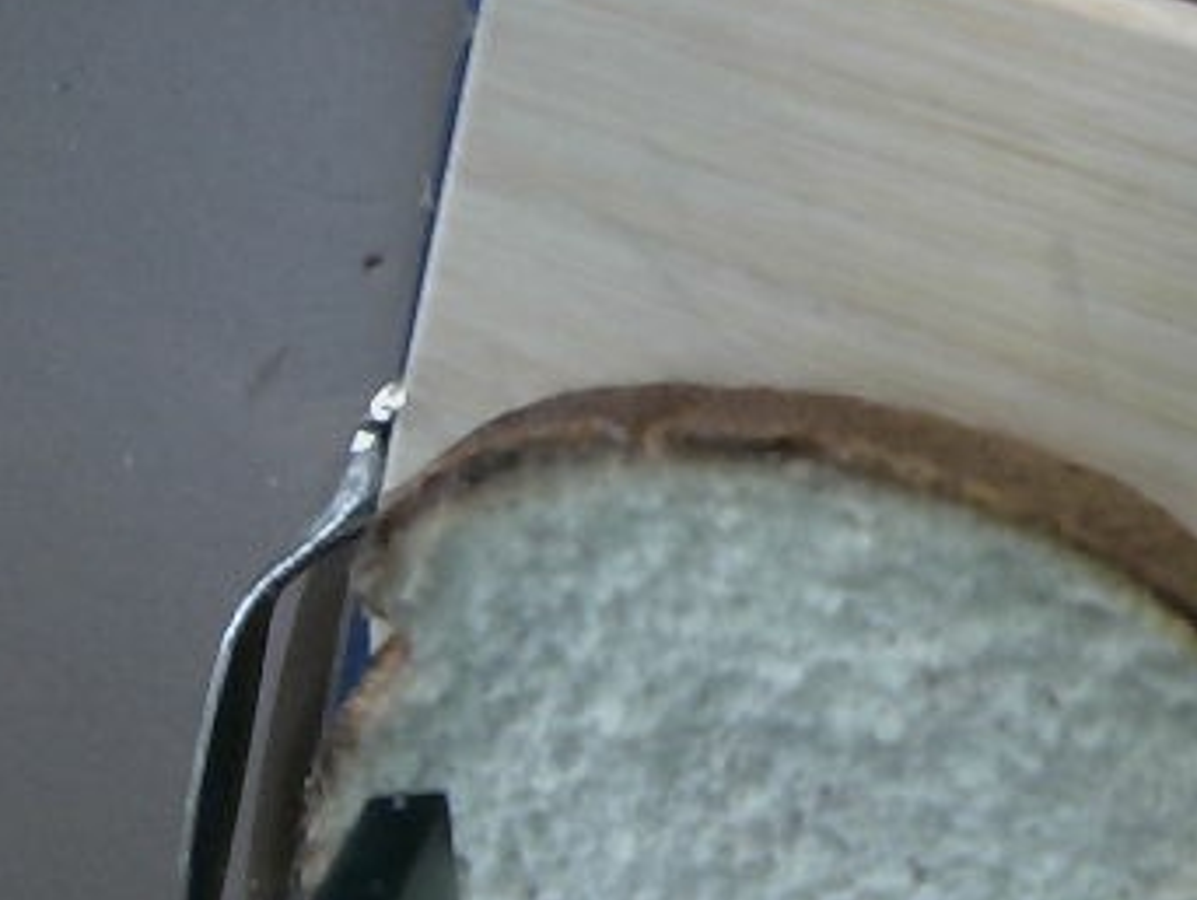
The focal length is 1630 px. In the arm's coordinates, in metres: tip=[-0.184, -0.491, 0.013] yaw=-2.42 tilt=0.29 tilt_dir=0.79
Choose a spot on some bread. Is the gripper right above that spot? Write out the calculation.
Bread: at (845, 796)
Where the gripper would land: (935, 825)
Gap right in the image ~ -0.007 m
Gap up in the image ~ 0.007 m
Image right, in the arm's axes = (cos(yaw), sin(yaw)) = (cos(-2.42), sin(-2.42)) = (-0.751, -0.661)
Image up, in the arm's axes = (-sin(yaw), cos(yaw)) = (0.661, -0.751)
Move = gap right * image right + gap up * image up = -0.007 * (-0.751, -0.661) + 0.007 * (0.661, -0.751) = (0.010, -0.001) m
Goal = tip + move = (-0.184, -0.491) + (0.010, -0.001) = (-0.174, -0.492) m
Length of the move = sqrt(0.010**2 + (-0.001)**2) = 0.010 m
Lined up (within 0.02 m)? 0.010 < 0.02, so yes
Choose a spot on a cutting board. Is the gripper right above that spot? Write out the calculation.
Cutting board: at (1090, 201)
Where the gripper would land: (935, 825)
Gap right in the image ~ 0.016 m
Gap up in the image ~ 0.062 m
Image right, in the arm's axes = (cos(yaw), sin(yaw)) = (cos(-2.42), sin(-2.42)) = (-0.751, -0.661)
Image up, in the arm's axes = (-sin(yaw), cos(yaw)) = (0.661, -0.751)
Move = gap right * image right + gap up * image up = 0.016 * (-0.751, -0.661) + 0.062 * (0.661, -0.751) = (0.029, -0.057) m
Goal = tip + move = (-0.184, -0.491) + (0.029, -0.057) = (-0.155, -0.548) m
Length of the move = sqrt(0.029**2 + (-0.057)**2) = 0.064 m
Lined up (within 0.02 m)? 0.064 >= 0.02, so no
